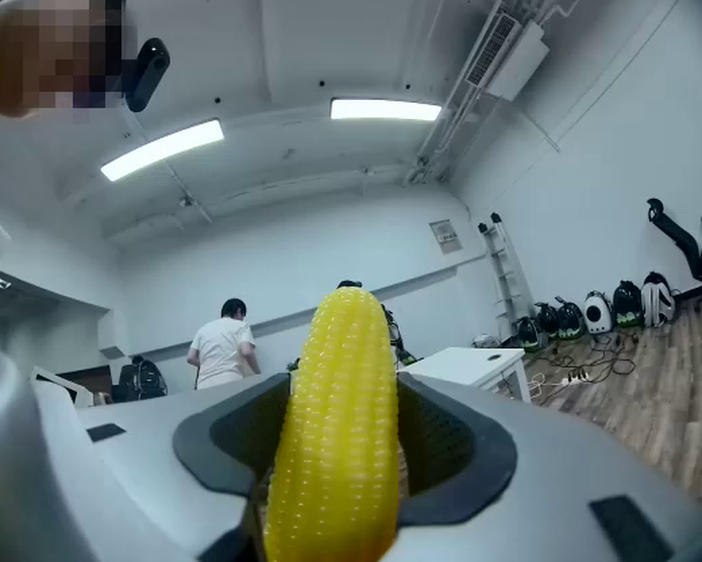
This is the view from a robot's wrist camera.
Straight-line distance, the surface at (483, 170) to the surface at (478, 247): 1.24 m.
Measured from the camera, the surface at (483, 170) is 2.63 m away.
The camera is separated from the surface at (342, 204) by 2.87 m.
